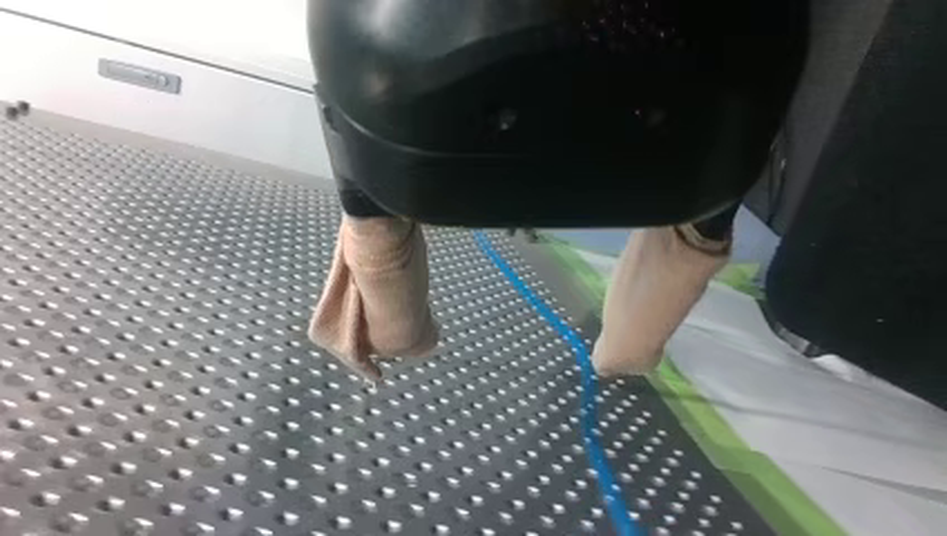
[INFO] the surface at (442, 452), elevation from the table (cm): 0.0
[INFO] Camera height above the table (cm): 18.3
